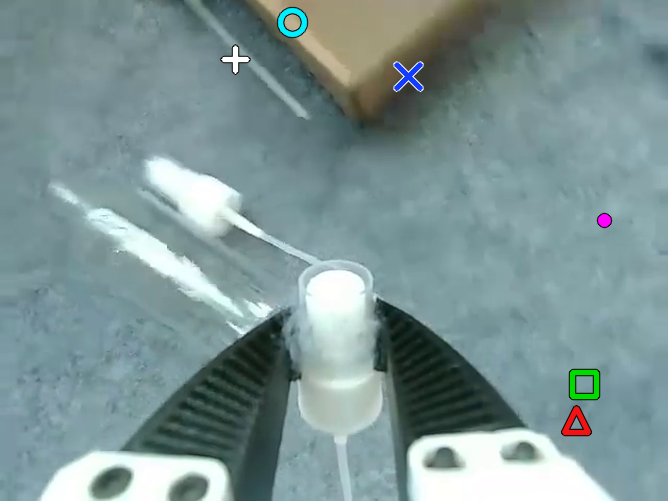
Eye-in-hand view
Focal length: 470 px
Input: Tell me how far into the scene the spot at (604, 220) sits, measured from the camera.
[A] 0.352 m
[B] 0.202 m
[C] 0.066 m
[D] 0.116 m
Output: [B]
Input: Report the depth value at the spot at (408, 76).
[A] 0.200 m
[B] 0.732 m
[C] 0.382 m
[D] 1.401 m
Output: [A]
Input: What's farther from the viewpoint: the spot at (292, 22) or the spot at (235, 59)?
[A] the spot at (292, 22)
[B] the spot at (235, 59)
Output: [B]
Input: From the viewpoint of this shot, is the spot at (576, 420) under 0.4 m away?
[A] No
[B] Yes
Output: [B]
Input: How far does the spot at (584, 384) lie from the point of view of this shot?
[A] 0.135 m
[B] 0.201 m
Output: [B]
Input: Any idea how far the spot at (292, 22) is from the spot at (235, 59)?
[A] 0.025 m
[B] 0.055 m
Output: [B]
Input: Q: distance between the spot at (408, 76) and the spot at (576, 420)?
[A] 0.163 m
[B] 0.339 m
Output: [A]
